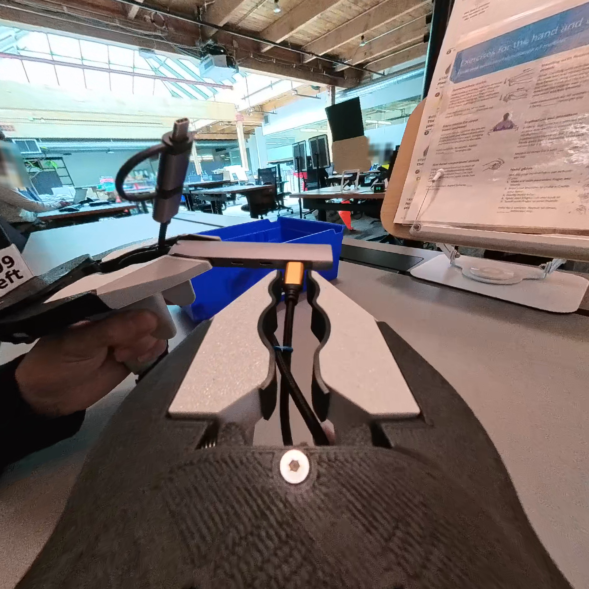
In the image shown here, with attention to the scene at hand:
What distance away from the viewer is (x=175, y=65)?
4987mm

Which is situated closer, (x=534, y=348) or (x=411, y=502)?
(x=411, y=502)

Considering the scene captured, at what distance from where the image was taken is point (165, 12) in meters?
3.56

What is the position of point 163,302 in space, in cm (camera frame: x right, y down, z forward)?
(-8.9, 0.5, 16.8)

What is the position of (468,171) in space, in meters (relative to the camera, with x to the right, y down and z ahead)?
(0.248, -0.176, 0.352)

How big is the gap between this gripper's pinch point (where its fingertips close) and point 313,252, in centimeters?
1.7

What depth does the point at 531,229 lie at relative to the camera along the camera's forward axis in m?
0.30

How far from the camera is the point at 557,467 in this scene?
0.17 m

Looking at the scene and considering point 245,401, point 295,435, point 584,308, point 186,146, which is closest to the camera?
point 245,401

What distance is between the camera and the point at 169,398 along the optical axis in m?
0.07

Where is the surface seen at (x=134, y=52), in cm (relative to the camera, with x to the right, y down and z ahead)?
(-294.1, -444.2, 454.3)

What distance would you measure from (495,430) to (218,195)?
3865mm

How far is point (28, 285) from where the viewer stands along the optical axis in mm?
181

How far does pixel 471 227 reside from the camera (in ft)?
1.12

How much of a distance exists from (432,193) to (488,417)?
31.4 centimetres

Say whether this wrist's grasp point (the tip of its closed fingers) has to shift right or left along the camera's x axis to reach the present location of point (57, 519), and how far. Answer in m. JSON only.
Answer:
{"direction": "left", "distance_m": 0.160}

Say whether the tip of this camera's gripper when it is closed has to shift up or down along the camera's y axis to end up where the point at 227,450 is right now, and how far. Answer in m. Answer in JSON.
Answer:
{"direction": "down", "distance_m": 0.047}

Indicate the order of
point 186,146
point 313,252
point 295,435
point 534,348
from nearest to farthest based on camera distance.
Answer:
point 186,146, point 313,252, point 295,435, point 534,348

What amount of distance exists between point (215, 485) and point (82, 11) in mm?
6034

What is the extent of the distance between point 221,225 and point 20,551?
95.3cm

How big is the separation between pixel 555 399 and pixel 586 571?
0.13 m

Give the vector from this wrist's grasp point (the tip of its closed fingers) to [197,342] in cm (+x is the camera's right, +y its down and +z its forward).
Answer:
(-3.3, 3.1, -6.9)

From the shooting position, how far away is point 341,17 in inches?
188.21

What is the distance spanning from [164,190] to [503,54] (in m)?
0.50

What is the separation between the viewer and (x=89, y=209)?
7.980 ft

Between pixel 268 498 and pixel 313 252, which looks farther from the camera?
pixel 313 252

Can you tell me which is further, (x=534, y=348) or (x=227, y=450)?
(x=534, y=348)
